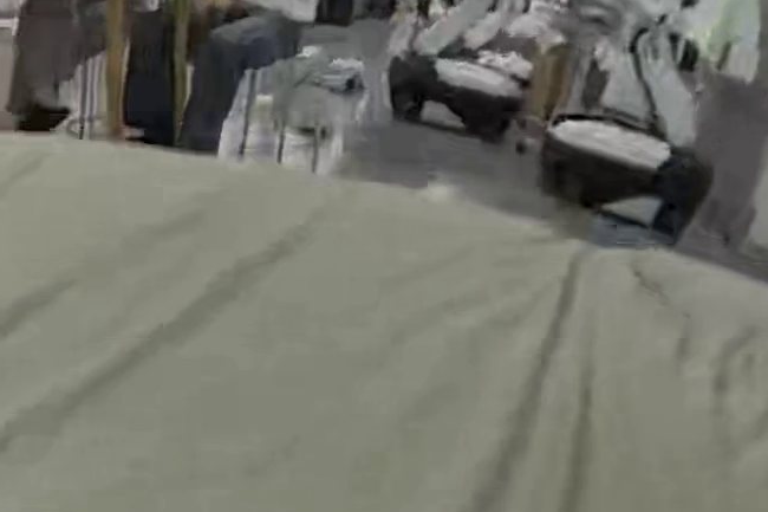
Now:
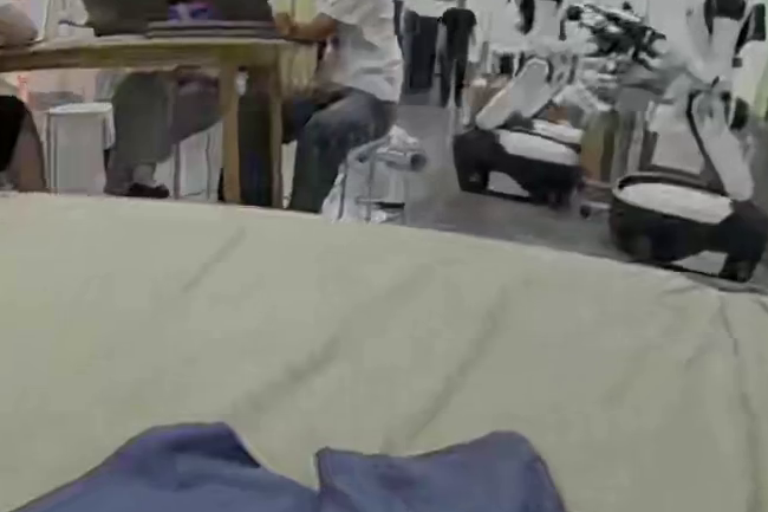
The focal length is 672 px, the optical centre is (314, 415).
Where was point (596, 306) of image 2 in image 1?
[398, 259]
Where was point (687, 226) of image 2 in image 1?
[622, 169]
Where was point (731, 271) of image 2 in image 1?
[664, 221]
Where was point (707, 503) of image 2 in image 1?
out of view
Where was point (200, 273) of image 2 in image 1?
out of view
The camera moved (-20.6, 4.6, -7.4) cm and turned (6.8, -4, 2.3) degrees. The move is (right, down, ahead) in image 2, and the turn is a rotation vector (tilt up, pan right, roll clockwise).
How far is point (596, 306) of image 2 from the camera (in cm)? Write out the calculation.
In image 1: (398, 259)
Lens distortion: too large to triangulate
Estimated depth: about 74.4 cm
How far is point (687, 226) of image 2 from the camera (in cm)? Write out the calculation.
In image 1: (622, 169)
Lens distortion: too large to triangulate
Estimated depth: about 240.2 cm
